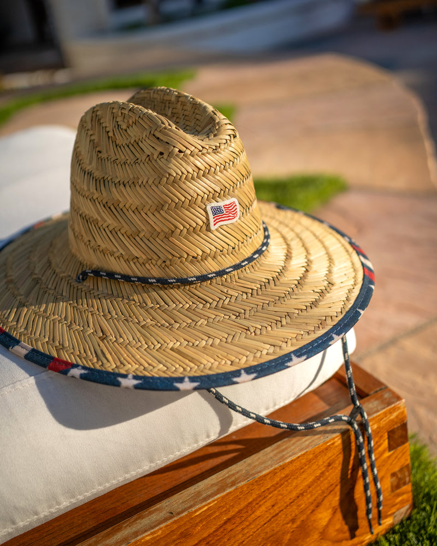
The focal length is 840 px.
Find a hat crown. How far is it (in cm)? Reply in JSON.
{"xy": [159, 187], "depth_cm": 74.5}
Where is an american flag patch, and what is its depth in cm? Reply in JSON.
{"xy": [223, 213], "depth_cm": 76.4}
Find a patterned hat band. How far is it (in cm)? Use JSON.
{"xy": [184, 279], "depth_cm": 77.0}
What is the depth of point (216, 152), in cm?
75.7
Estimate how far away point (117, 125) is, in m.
0.772
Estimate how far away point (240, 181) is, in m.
0.778
